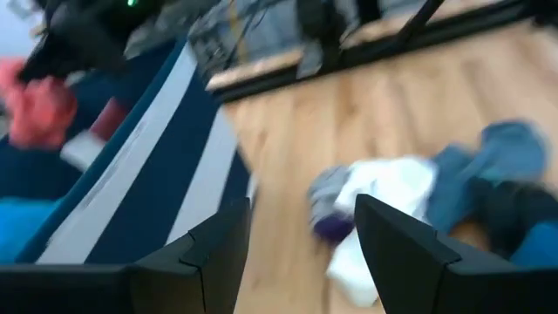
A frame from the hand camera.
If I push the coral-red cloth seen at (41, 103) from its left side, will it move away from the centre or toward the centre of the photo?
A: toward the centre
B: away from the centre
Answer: A
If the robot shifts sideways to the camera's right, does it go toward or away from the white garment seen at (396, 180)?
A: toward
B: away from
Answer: A
